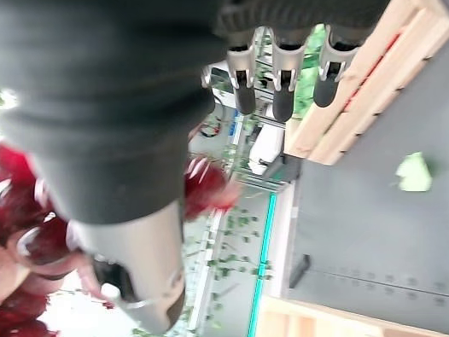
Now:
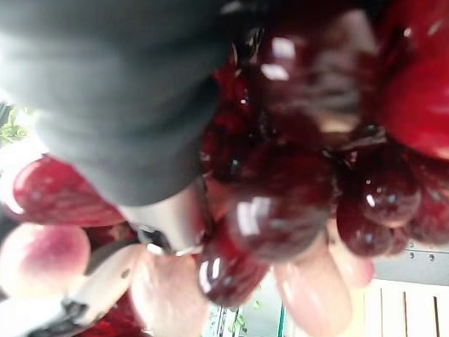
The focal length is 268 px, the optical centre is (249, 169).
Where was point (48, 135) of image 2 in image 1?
moved
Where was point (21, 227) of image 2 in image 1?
out of view
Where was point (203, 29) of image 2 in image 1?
on the gripper
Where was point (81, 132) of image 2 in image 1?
moved
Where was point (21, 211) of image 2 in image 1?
out of view
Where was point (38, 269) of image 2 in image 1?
out of view
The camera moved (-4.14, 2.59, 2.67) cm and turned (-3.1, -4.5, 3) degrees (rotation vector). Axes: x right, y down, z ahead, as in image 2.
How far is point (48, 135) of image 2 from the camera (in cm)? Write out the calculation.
Match in image 1: it moved, so can't triangulate
Estimated depth ≈ 5.7 cm
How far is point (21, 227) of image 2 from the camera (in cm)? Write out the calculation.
Match in image 1: out of view, so can't triangulate
Estimated depth ≈ 8.9 cm
